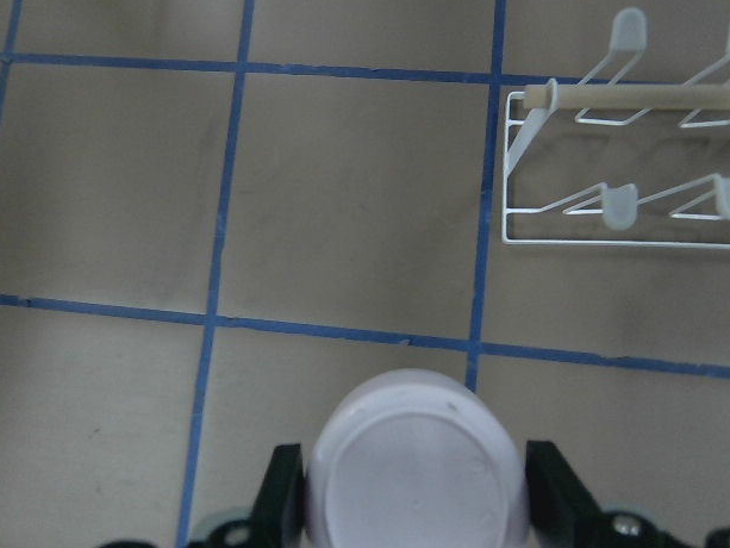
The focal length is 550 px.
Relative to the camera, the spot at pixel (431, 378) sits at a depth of 15 centimetres.
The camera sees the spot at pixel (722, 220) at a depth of 46 centimetres.
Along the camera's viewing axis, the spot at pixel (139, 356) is 51 centimetres out.
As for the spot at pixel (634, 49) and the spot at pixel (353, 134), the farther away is the spot at pixel (353, 134).
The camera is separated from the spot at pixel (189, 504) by 50 centimetres.
